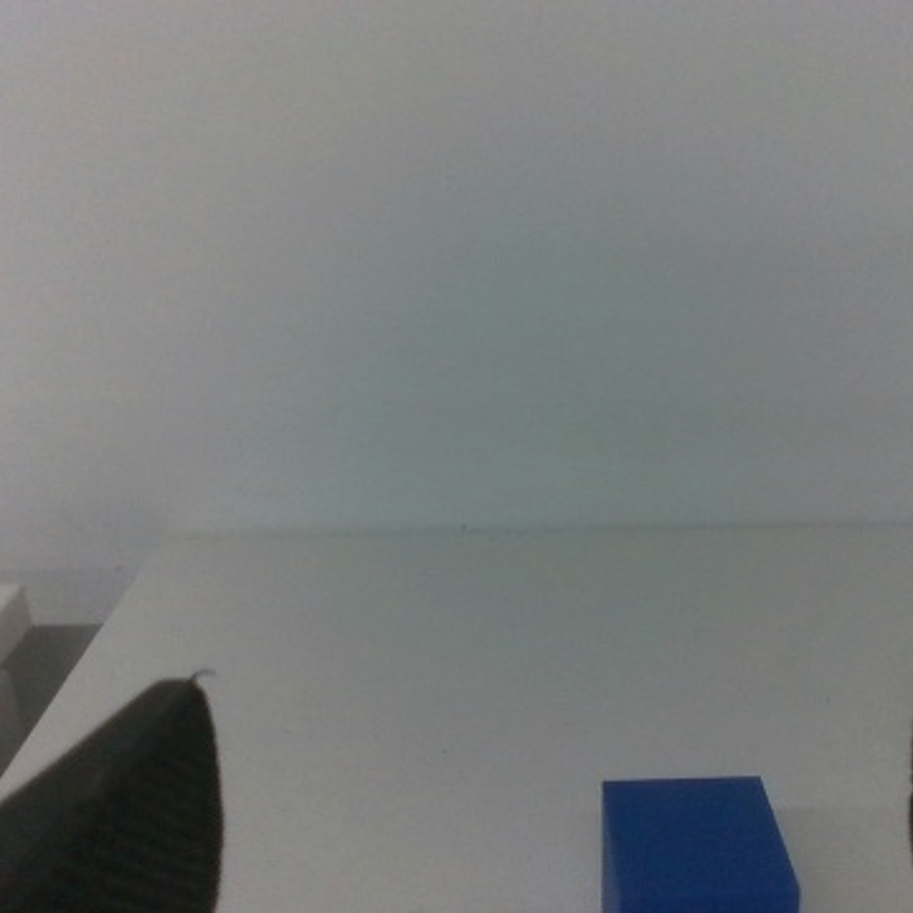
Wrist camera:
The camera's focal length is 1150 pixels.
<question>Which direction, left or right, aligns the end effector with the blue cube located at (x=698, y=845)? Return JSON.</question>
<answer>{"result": "right"}</answer>
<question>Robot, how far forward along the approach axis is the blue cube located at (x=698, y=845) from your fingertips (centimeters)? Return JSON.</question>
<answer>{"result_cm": 17.3}</answer>
